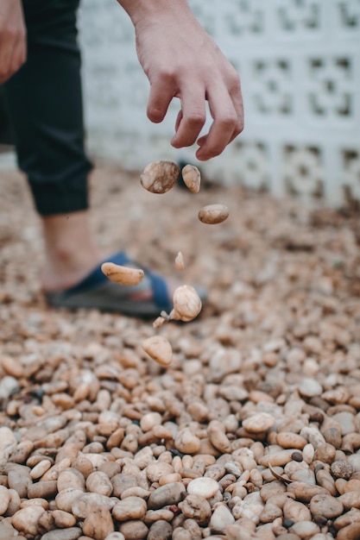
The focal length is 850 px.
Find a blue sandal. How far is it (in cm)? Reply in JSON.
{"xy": [116, 292], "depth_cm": 132.9}
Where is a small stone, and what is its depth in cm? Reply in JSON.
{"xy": [160, 176], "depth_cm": 94.6}
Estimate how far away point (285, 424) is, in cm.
98.6
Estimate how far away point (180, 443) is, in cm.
97.0
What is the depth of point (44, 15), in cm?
120.4
